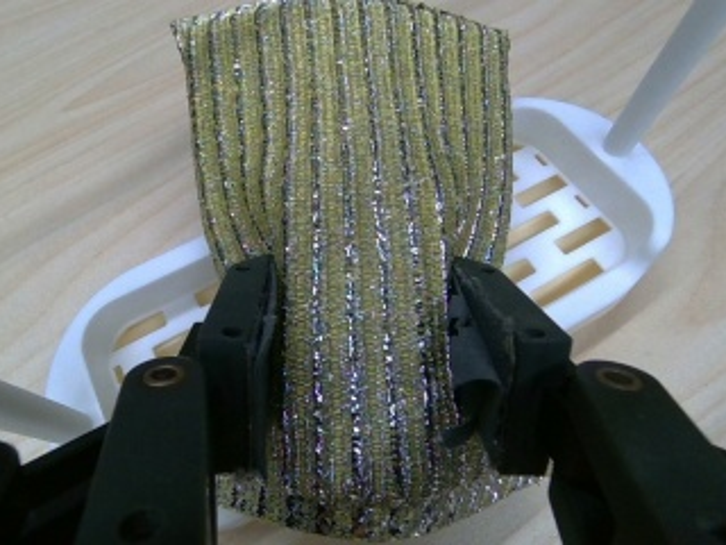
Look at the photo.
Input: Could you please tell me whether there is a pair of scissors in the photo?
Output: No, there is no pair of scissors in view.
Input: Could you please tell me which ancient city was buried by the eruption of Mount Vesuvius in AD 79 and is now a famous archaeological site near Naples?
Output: Pompeii
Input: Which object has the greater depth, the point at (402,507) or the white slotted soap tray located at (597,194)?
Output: white slotted soap tray located at (597,194)
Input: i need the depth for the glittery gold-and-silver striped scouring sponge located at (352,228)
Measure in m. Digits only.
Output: 0.093
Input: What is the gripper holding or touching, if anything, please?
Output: A glittery striped scouring sponge
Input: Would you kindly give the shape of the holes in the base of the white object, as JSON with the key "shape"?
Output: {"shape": "rectangular"}
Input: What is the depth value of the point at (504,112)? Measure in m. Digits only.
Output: 0.117
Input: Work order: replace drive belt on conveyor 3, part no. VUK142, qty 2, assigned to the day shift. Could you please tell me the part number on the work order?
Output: VUK142
